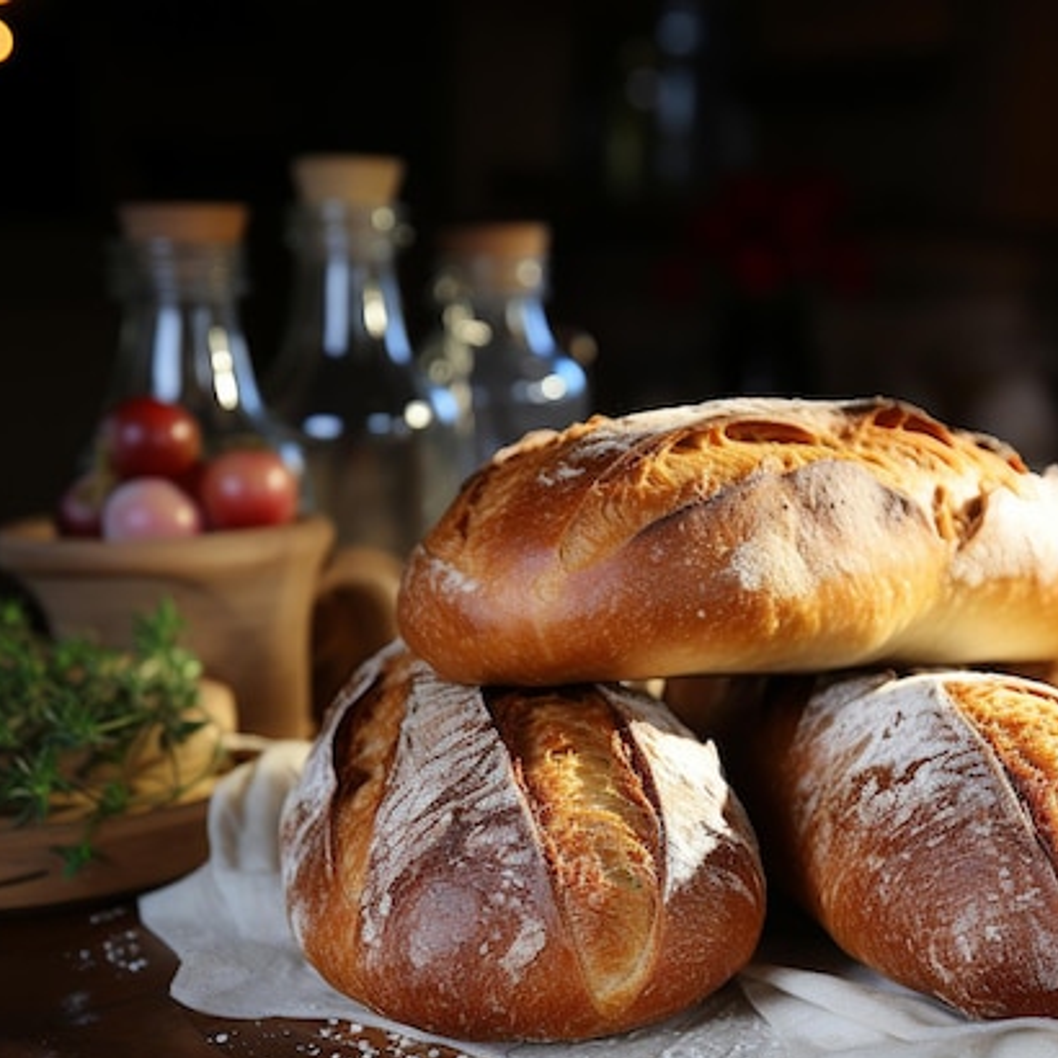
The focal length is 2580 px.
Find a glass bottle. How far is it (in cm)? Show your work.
Position in the image: (362, 362)
Edge pixels: (326, 156), (393, 553)
Span in the image = √((393 − 326)² + (553 − 156)²) = 403 px
Actual span ≈ 18.5 cm
Distance = focal length × actual span ÷ span in the image = 2580 × 18.5 ÷ 403 = 118.4 cm
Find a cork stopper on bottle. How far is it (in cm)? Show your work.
Position in the image: (184, 220)
Edge pixels: (117, 218), (243, 223)
Span in the image = √((243 − 117)² + (223 − 218)²) = 126 px
Actual span ≈ 5.6 cm
Distance = focal length × actual span ÷ span in the image = 2580 × 5.6 ÷ 126 = 114.7 cm
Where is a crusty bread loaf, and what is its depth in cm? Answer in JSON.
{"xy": [754, 550], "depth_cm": 87.4}
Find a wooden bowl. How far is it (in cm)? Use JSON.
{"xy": [210, 599], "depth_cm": 110.5}
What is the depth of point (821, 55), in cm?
232.5
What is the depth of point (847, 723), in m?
0.880
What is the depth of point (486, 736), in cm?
86.1
